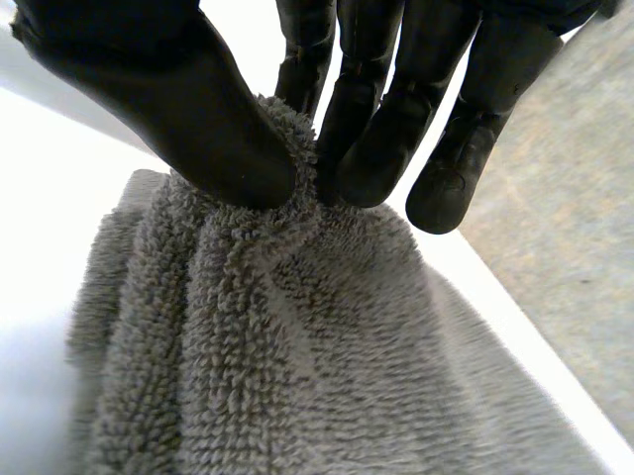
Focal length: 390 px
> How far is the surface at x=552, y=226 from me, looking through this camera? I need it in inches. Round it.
Roughly 25 inches from the viewpoint.
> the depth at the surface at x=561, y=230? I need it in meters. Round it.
It's about 0.62 meters away.
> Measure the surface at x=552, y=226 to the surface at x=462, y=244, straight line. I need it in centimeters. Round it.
Around 14 centimeters.
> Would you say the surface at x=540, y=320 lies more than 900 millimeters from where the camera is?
Nope.
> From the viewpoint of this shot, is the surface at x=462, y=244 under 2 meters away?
Yep.
